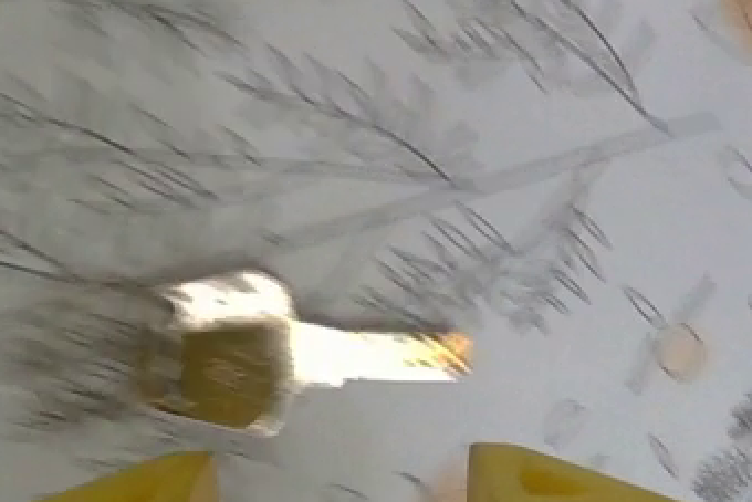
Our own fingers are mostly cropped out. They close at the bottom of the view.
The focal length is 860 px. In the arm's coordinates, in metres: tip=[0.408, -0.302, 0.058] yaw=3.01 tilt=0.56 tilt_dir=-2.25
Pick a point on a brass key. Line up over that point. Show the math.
Brass key: pixel (270, 361)
Going straight down, the gripper lands at: (258, 407)
Offset right in the image ~ 0.001 m
Offset up in the image ~ 0.007 m
Image right, in the arm's axes = (cos(yaw), sin(yaw)) = (cos(3.01), sin(3.01)) = (-0.991, 0.131)
Image up, in the arm's axes = (-sin(yaw), cos(yaw)) = (-0.131, -0.991)
Move = offset right * image right + offset up * image up = 0.001 * (-0.991, 0.131) + 0.007 * (-0.131, -0.991) = (-0.002, -0.007) m
Target = tip + move = (0.408, -0.302) + (-0.002, -0.007) = (0.406, -0.309) m
Length of the move = sqrt((-0.002)**2 + (-0.007)**2) = 0.007 m
Lined up before moving (within 0.02 m)? 0.007 < 0.02, so yes
